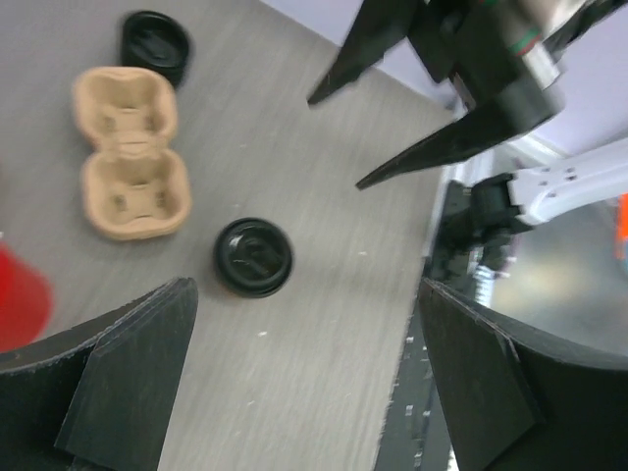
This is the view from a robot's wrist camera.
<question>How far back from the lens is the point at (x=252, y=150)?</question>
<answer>I'd estimate 56.1cm.</answer>
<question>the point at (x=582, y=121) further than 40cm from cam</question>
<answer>yes</answer>
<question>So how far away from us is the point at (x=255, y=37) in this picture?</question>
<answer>63.1cm from the camera.</answer>
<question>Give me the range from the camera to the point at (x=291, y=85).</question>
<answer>The depth is 62.3cm.</answer>
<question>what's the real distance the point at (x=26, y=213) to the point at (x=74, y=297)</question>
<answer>That's roughly 11.4cm.</answer>
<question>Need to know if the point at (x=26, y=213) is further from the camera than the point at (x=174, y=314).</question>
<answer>yes</answer>
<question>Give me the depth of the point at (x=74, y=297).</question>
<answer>Around 42.5cm.</answer>
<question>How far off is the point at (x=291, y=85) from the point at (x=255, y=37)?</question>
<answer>Estimated: 10.3cm.</answer>
